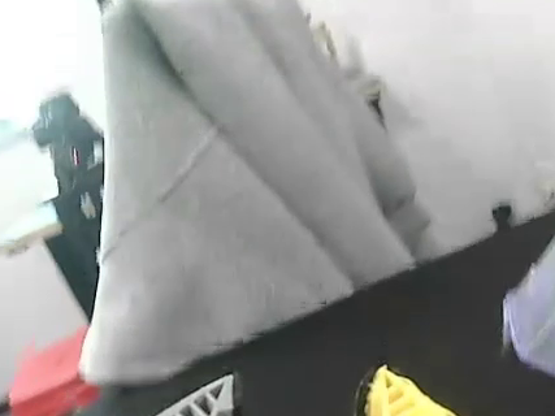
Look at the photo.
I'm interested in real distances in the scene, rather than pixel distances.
[INFO] Euclidean pixel (35, 313)–pixel (472, 280): 82 inches.
[INFO] pixel (211, 202) depth: 17 inches.
[INFO] pixel (235, 186) ↔ pixel (512, 380) distance: 9 inches.
[INFO] est. distance pixel (260, 104) to pixel (211, 202): 3 inches.
